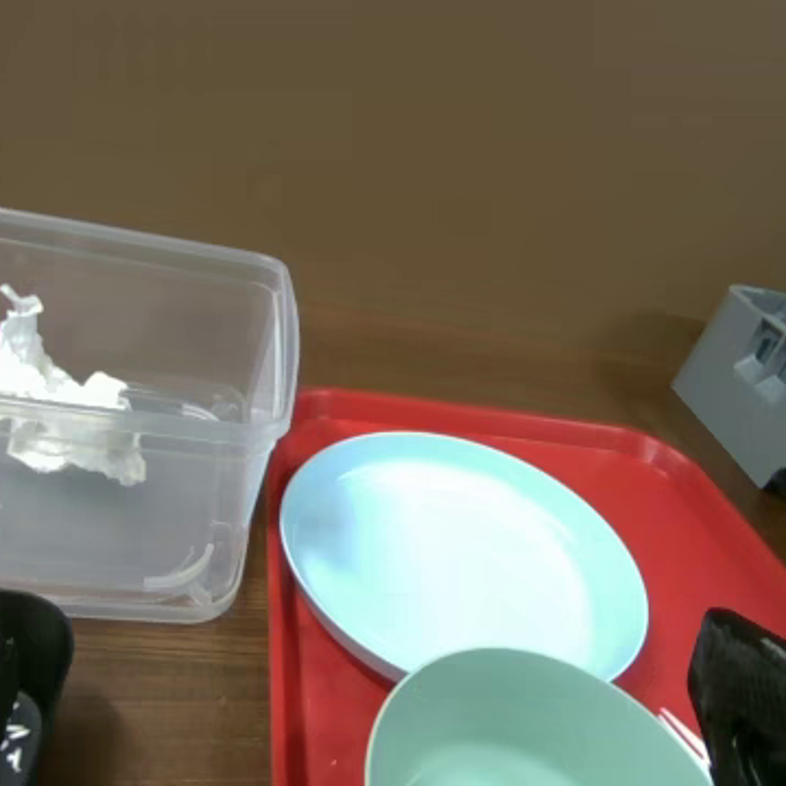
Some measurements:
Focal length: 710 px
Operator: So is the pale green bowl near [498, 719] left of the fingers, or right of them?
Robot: Right
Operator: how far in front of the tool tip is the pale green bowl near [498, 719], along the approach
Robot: 0.116 meters
